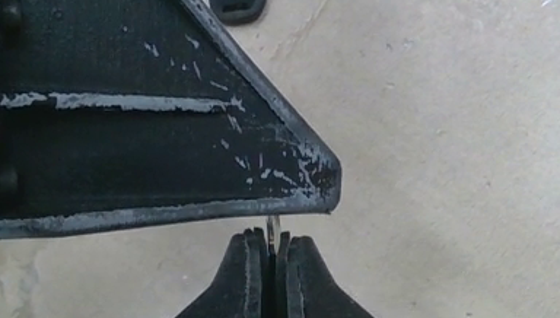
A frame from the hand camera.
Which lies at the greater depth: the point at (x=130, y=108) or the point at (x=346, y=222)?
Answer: the point at (x=346, y=222)
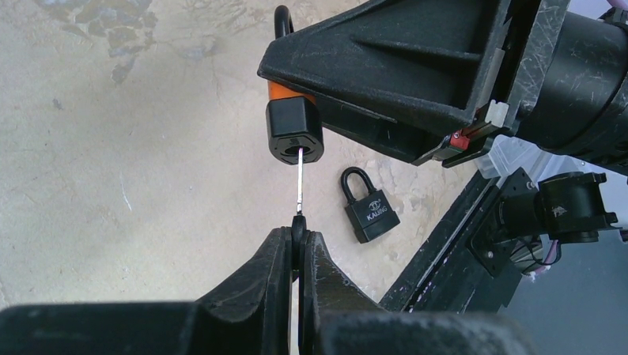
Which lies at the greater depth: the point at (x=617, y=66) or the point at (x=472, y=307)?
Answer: the point at (x=472, y=307)
